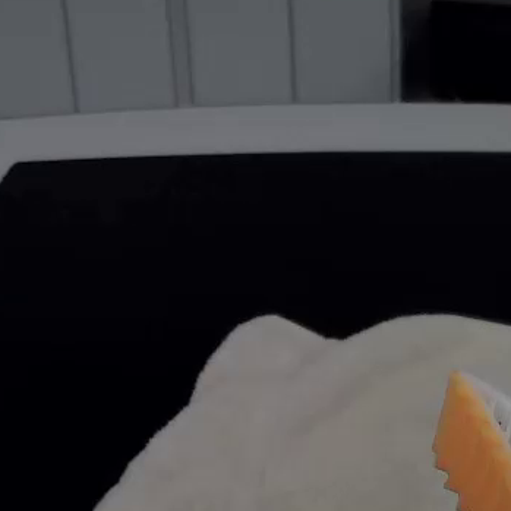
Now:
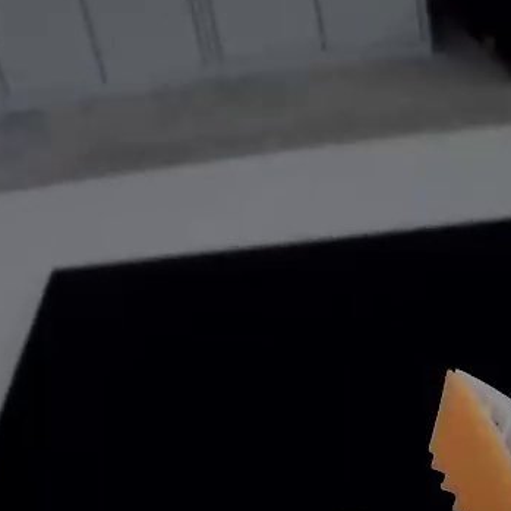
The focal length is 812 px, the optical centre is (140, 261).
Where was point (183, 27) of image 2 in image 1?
[160, 62]
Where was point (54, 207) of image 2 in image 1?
[22, 120]
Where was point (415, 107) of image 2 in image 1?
hidden
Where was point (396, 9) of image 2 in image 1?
[368, 64]
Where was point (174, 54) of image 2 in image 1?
[148, 89]
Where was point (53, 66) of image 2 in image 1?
[29, 88]
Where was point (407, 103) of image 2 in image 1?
hidden
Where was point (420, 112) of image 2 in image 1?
hidden
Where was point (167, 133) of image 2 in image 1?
hidden
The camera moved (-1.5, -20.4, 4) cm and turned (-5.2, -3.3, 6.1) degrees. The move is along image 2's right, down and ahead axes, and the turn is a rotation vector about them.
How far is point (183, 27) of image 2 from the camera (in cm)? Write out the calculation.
Same point in image 1: (160, 62)
Lens distortion: too large to triangulate
Estimated depth ≈ 337.5 cm
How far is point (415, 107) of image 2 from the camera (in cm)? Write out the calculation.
Same point in image 1: hidden, so can't triangulate
Estimated depth ≈ 282.8 cm
